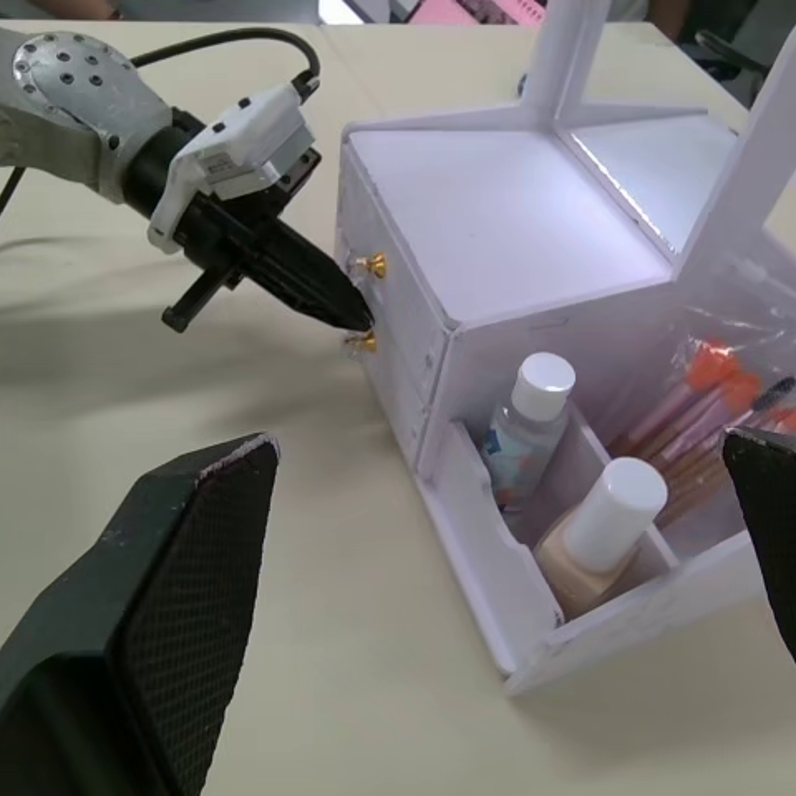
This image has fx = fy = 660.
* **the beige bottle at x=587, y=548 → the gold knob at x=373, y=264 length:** 7 inches
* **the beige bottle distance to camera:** 10 inches
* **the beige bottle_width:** 1 inch
